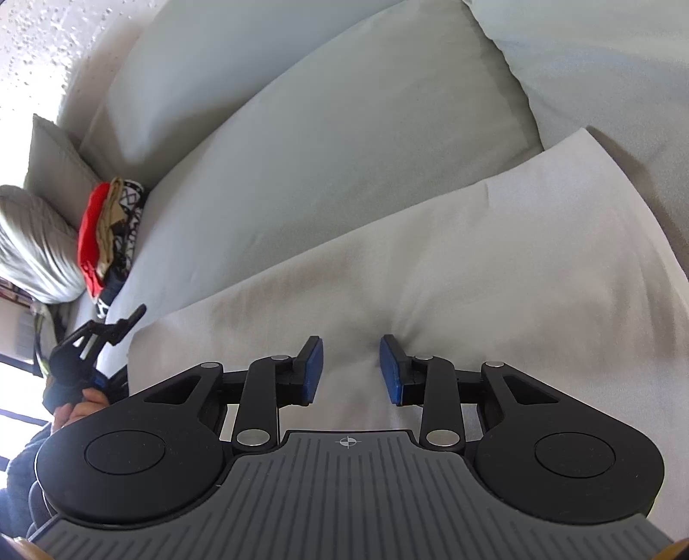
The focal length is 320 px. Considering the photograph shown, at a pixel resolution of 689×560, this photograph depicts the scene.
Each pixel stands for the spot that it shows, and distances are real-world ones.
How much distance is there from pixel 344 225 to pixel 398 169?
5.2cm

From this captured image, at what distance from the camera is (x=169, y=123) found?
0.50 metres

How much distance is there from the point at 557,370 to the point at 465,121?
16.2 centimetres

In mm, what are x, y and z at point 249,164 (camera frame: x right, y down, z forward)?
(-113, -121, 326)

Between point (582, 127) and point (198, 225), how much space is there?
0.39 m

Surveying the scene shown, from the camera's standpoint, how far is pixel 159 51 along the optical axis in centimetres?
38.4

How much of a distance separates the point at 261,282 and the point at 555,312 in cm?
17.2

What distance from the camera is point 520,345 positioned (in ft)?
0.39

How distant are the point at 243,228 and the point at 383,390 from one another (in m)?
0.21

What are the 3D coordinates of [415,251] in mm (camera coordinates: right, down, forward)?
(33, -12, 165)

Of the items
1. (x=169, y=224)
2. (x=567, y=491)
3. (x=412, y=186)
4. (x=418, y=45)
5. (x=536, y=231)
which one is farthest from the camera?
(x=169, y=224)

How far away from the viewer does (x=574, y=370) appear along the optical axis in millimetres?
99

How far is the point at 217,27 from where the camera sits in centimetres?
34.9

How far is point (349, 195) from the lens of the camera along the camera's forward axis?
221mm

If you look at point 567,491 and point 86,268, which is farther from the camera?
point 86,268

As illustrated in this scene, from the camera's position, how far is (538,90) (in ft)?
0.52

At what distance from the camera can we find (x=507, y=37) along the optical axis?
0.592 feet

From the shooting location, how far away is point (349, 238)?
195 millimetres

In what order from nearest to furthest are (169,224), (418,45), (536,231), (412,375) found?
(412,375) < (536,231) < (418,45) < (169,224)

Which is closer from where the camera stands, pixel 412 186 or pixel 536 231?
pixel 536 231

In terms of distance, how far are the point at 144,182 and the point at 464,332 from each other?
77.4 cm

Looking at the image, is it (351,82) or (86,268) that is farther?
(86,268)

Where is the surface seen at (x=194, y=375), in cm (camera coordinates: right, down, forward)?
(-4.5, 2.9, 8.1)
